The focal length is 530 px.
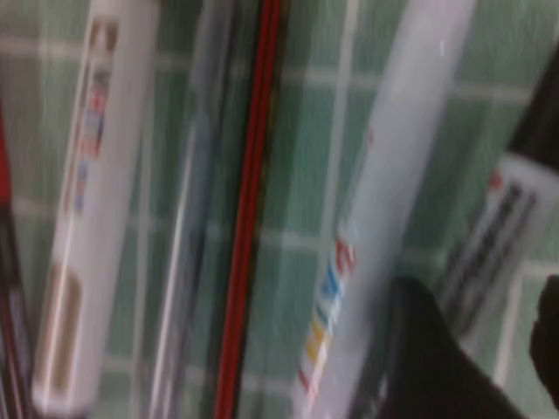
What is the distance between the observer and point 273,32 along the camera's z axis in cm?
13.3

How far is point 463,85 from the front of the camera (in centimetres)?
13.2

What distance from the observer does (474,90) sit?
0.13m

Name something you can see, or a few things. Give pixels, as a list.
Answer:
- all-white marker (385, 183)
- pen (491, 240)

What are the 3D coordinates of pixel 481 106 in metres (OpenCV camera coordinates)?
(0.052, -0.027, 0.132)

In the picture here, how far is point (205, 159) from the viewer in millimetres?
141

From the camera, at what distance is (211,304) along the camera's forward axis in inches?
5.84

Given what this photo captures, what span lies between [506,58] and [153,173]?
0.10 meters

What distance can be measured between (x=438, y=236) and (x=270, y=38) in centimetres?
6.7

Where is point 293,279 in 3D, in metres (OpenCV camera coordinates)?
(0.006, 0.018, 0.144)

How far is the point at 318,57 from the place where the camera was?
5.28 inches

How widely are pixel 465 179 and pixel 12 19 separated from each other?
127 millimetres

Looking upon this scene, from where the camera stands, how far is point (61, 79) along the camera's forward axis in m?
0.14

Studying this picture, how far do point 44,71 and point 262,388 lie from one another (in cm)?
10.6

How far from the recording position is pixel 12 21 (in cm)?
14.3
